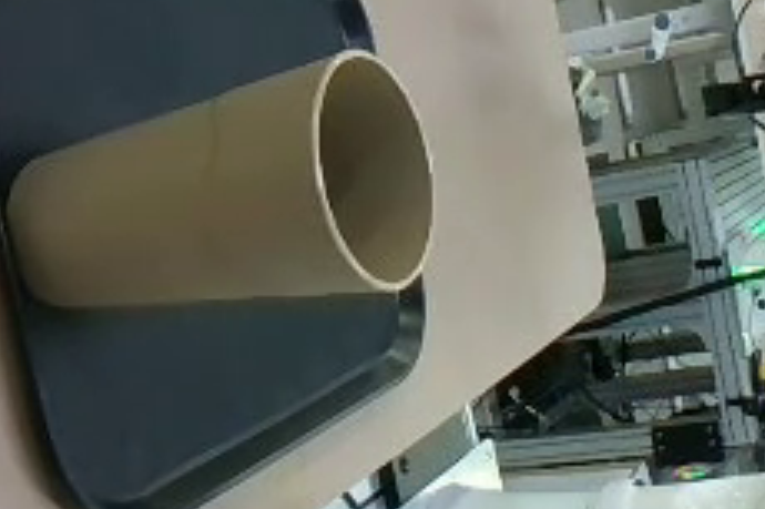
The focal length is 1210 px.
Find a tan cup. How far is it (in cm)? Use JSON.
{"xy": [221, 184], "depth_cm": 41.0}
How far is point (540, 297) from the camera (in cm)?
94.8
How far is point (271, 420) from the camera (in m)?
0.598
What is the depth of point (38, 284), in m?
0.462
